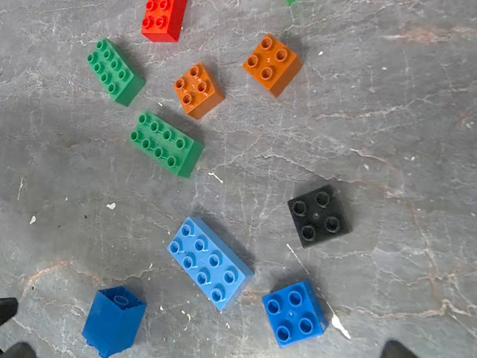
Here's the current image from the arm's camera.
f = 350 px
[request] Estimate the black square's real width, not how big it looks in the image.
[reply] 1.3 inches
